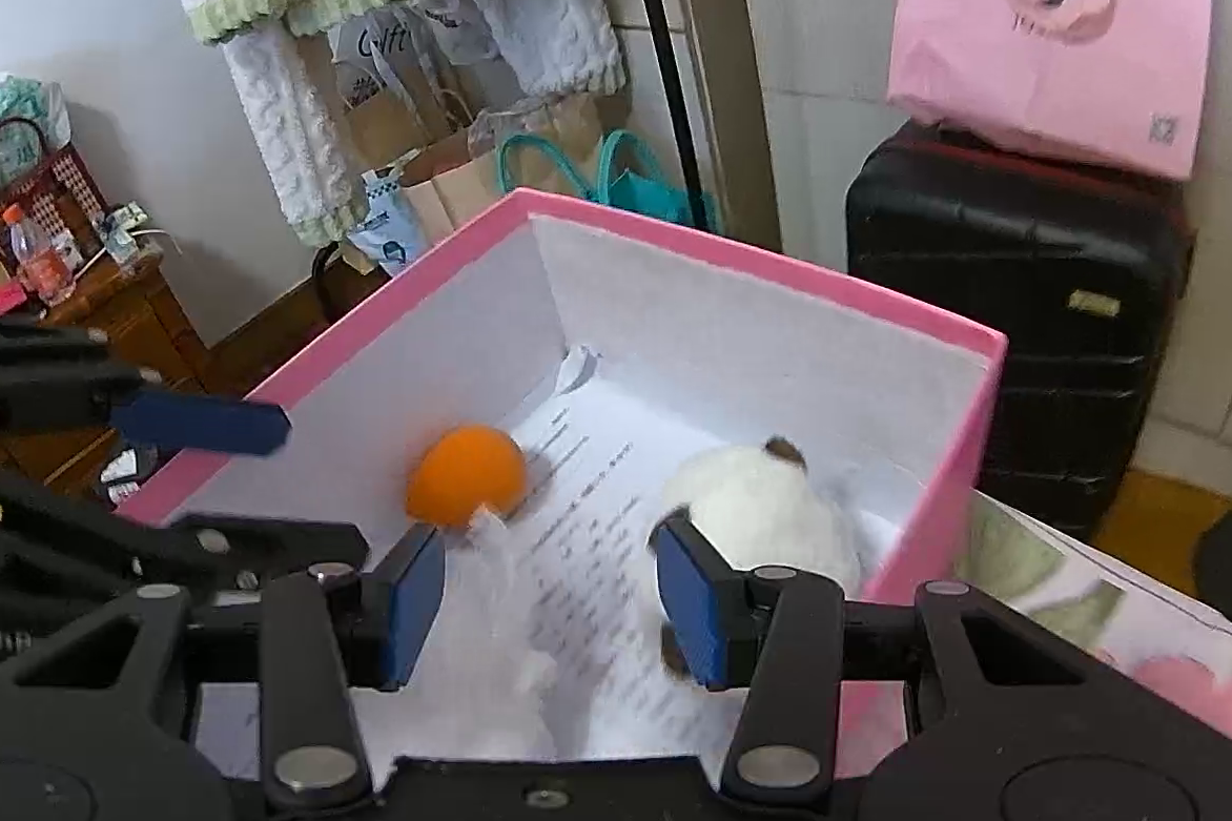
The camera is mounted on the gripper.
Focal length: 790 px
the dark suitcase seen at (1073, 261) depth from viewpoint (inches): 22.9
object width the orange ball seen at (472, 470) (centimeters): 4.8
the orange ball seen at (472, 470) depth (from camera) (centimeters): 31.3
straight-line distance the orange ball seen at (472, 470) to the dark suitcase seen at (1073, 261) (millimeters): 585
